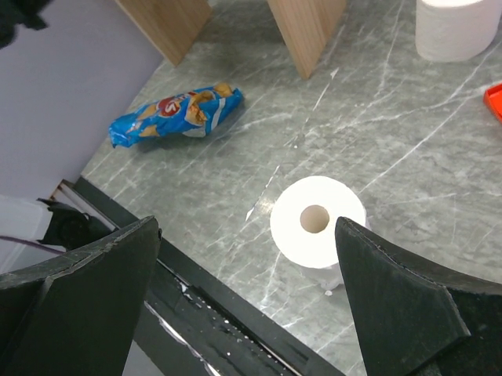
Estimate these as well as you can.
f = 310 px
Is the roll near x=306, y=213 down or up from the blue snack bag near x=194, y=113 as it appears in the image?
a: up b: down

b: down

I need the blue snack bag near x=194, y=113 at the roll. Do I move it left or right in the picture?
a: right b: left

a: right

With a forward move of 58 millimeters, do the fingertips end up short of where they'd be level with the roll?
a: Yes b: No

a: Yes

